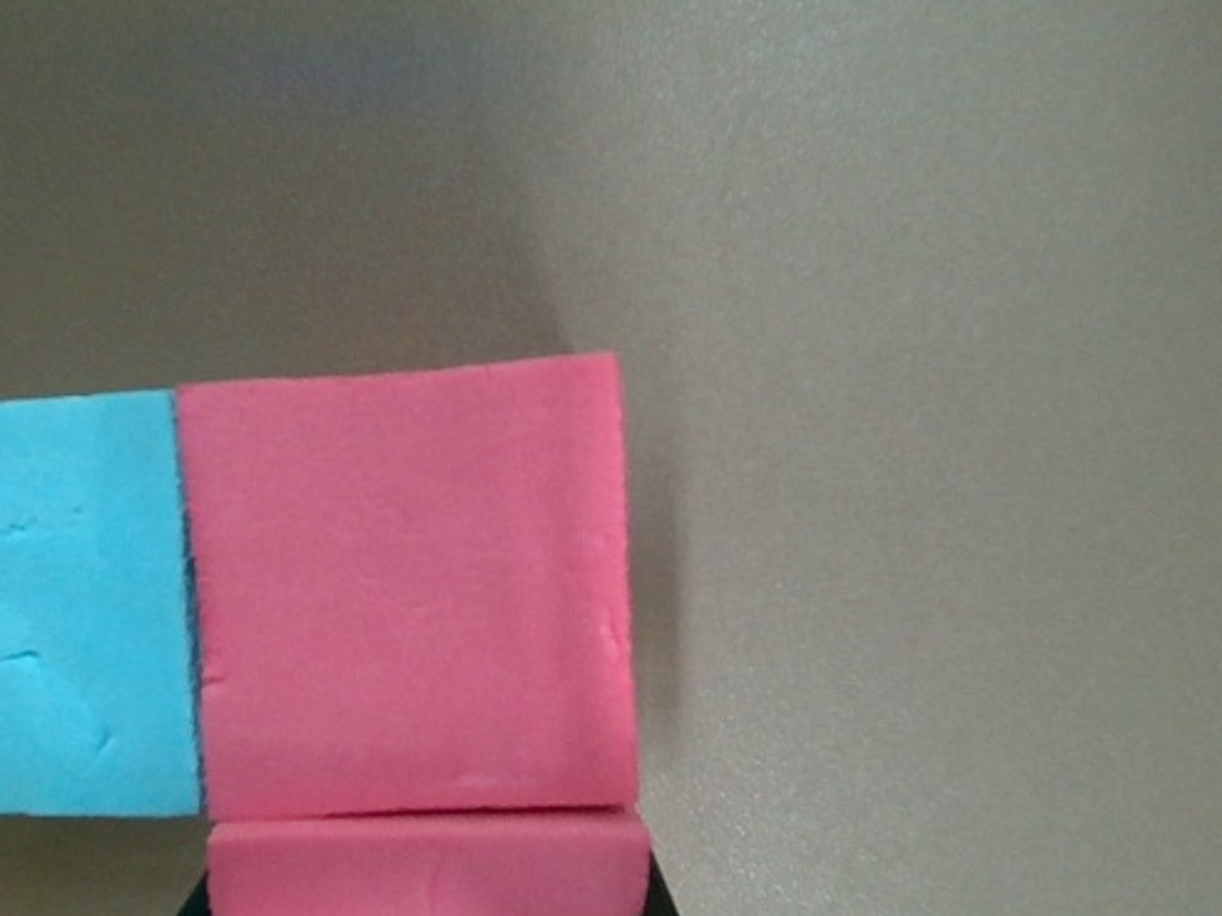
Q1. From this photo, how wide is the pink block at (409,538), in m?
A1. About 0.06 m.

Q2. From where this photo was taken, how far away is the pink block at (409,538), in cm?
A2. It's roughly 13 cm from the lens.

